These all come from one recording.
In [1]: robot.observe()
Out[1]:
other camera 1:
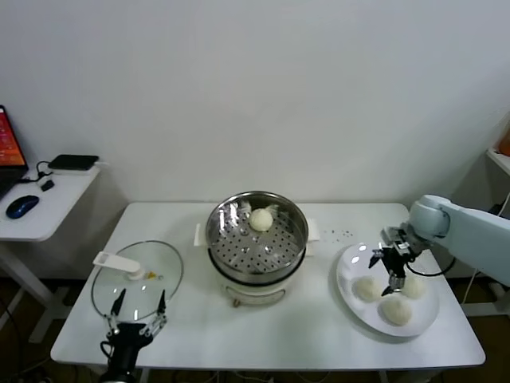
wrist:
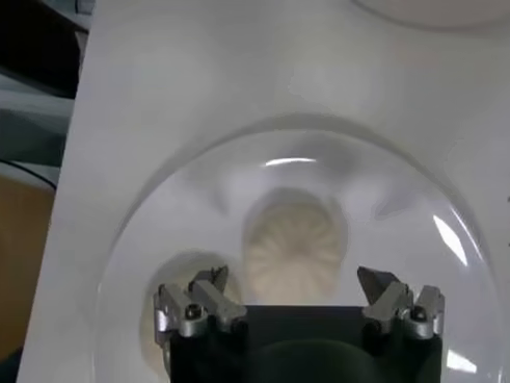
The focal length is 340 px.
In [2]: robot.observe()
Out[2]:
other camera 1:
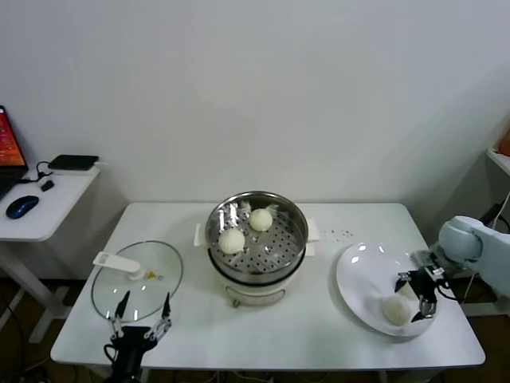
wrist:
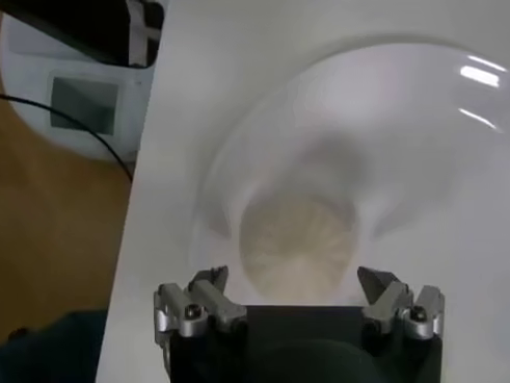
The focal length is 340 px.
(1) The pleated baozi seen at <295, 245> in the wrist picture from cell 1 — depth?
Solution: About 286 millimeters from the camera.
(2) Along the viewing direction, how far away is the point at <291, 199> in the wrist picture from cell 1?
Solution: It's about 286 millimeters away.
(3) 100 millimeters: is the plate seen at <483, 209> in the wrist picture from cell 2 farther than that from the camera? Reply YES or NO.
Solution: YES
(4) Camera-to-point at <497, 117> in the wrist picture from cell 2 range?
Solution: Somewhere near 244 millimeters.
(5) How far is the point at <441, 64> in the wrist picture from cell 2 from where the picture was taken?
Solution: Roughly 243 millimeters from the viewpoint.
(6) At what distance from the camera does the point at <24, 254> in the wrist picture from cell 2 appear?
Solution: 1116 millimeters from the camera.
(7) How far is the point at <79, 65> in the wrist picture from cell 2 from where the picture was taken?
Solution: The depth is 841 millimeters.
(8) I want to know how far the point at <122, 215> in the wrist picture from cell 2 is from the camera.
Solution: Around 1077 millimeters.
